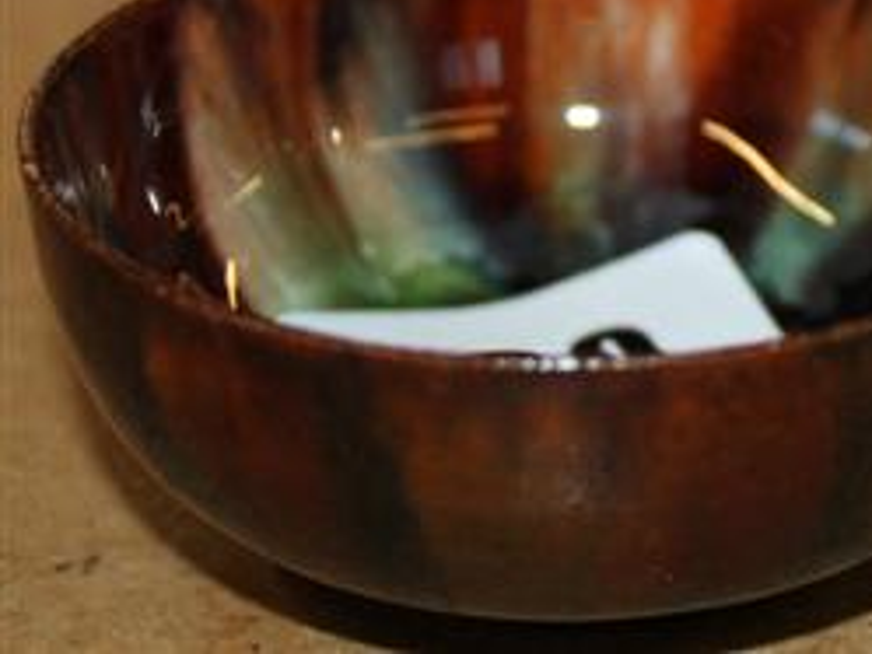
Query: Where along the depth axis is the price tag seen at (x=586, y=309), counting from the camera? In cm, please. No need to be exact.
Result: Estimated at 56 cm.
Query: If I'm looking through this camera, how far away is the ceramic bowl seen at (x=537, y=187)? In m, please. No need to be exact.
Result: Approximately 0.57 m.
